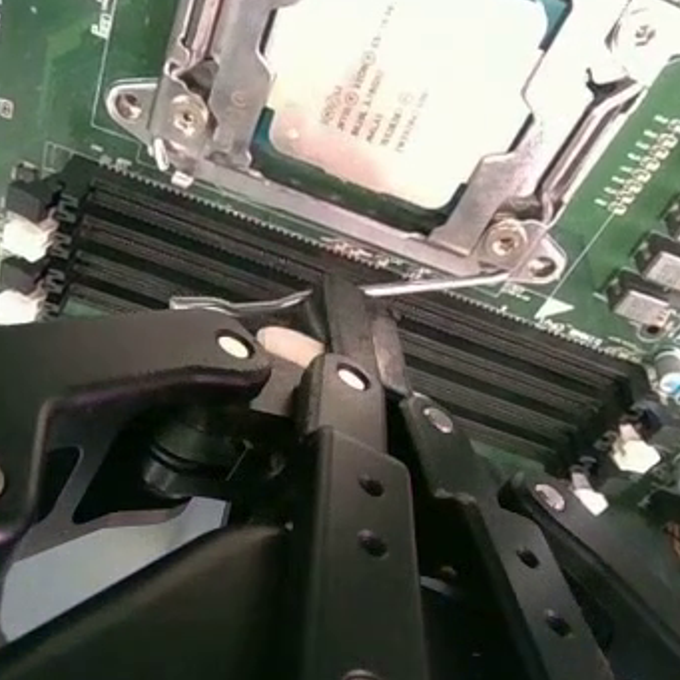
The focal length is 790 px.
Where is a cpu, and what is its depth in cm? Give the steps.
Pixel: (403, 70)
Endpoints: (280, 21), (520, 124)
Size in pixels = √((520 - 280)² + (124 - 21)²) = 261 px
Real size ≈ 4.8 cm
Distance from the camera = focal length · real size / size in pixels = 790 · 4.8 / 261 = 14.5 cm
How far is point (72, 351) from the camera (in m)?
0.09
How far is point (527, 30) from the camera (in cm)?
13.5
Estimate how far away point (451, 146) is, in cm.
15.1
